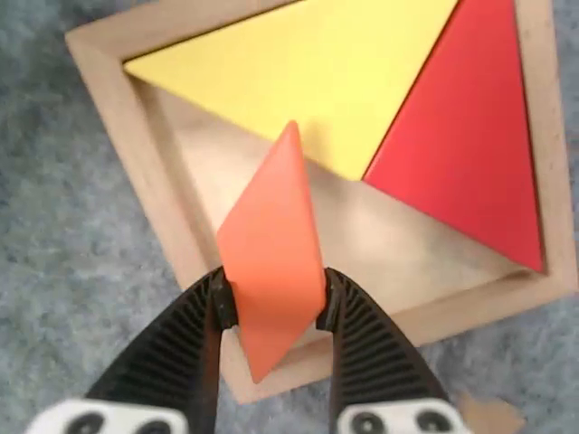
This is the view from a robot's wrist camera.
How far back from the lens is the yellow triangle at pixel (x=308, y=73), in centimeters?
About 11.1 cm
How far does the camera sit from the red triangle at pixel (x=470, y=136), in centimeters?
About 12.0 cm
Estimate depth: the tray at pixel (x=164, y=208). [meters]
About 0.123 m
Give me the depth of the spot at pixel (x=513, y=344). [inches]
About 6.1 in
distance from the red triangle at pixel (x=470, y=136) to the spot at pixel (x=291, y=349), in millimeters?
About 90 mm
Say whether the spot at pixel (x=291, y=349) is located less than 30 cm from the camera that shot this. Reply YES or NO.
YES
